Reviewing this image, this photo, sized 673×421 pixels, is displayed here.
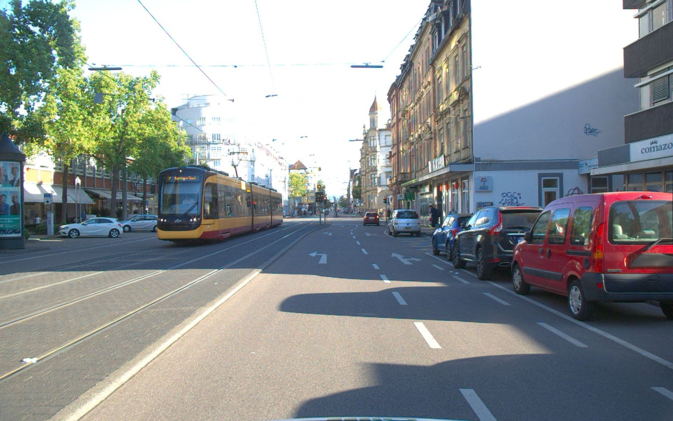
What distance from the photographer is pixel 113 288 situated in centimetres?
1248

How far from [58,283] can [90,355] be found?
821 centimetres

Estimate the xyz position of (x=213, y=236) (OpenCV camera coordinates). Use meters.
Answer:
(-5.92, 1.28, 26.20)

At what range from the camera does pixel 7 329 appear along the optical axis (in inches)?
324

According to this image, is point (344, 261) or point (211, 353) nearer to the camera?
point (211, 353)

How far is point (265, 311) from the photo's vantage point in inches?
375

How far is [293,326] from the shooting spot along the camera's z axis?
829 cm

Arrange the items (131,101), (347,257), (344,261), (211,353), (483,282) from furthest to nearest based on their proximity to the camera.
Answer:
(131,101)
(347,257)
(344,261)
(483,282)
(211,353)

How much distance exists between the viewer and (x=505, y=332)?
779cm

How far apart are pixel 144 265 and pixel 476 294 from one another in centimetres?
1150

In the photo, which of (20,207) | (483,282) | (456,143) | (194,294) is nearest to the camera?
(194,294)

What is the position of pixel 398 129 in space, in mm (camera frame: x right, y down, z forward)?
(7130, -9339, 71316)

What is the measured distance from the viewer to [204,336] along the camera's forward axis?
7.55m

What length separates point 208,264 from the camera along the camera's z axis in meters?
17.9

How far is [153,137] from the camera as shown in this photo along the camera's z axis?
2533 inches

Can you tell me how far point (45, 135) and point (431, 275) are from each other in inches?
1213

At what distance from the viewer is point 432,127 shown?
45.1 metres

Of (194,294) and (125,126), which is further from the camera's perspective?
(125,126)

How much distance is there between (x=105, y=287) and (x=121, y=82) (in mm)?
47850

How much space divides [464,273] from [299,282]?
188 inches

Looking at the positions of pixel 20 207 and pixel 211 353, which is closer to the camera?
pixel 211 353

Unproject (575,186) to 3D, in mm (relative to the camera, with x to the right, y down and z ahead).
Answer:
(13541, -1164, 32836)

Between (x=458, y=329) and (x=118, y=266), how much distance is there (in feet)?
44.0
